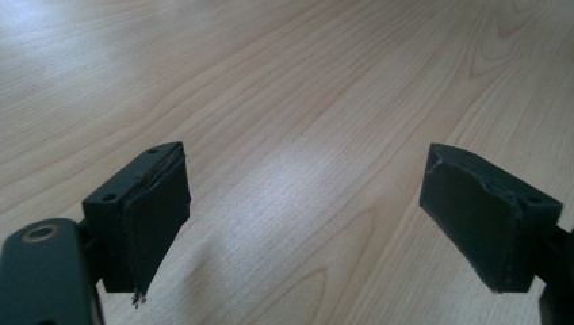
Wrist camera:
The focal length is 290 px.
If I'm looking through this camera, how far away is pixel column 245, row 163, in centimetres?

15.0 centimetres

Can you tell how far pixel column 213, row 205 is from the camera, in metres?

0.136 metres

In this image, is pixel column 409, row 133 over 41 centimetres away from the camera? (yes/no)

no

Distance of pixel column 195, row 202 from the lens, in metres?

0.136 metres

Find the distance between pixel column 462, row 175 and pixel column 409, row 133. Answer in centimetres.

9.8 centimetres

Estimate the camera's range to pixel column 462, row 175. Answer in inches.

3.2 inches

